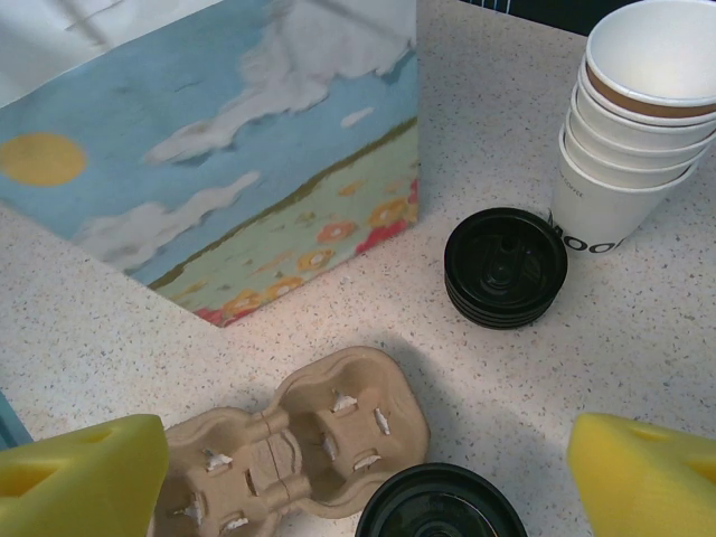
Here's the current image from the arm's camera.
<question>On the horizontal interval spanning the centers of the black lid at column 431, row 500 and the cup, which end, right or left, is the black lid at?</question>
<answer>left</answer>
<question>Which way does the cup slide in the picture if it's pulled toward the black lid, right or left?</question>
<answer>left</answer>
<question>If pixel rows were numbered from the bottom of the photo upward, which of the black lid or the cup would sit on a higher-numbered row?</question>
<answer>the cup</answer>
